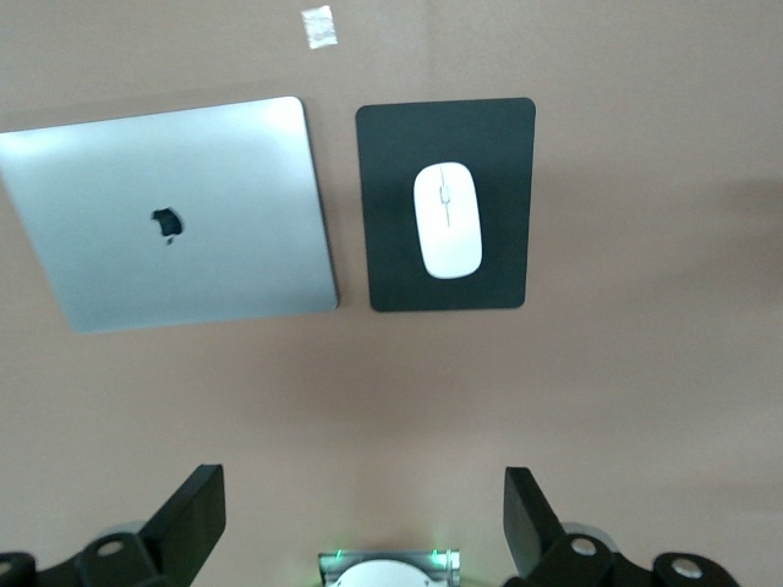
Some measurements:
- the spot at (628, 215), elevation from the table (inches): 0
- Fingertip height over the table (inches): 13
